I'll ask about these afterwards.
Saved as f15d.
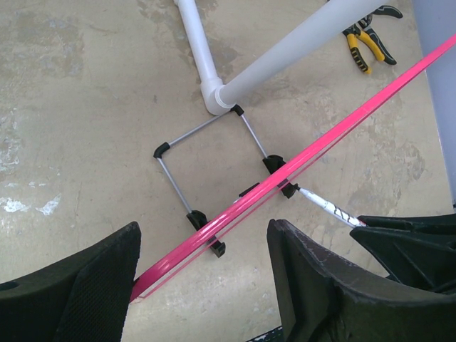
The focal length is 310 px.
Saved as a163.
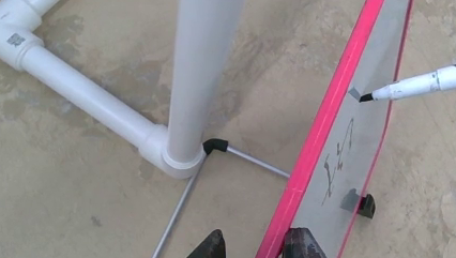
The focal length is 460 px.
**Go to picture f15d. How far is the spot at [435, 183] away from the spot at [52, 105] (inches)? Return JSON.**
{"answer_in": 29.4}

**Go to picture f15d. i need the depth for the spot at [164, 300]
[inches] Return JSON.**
{"answer_in": 15.8}

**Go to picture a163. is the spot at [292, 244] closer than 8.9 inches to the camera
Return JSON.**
{"answer": true}

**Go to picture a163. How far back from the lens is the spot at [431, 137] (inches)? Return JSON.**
{"answer_in": 18.4}

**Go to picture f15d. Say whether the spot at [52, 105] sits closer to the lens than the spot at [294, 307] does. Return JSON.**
{"answer": false}

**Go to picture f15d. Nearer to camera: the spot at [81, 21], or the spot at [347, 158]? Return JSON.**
{"answer": "spot at [81, 21]"}

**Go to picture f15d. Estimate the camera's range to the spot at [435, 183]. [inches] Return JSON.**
{"answer_in": 26.5}

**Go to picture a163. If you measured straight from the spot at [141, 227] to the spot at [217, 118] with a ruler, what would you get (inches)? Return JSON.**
{"answer_in": 4.8}

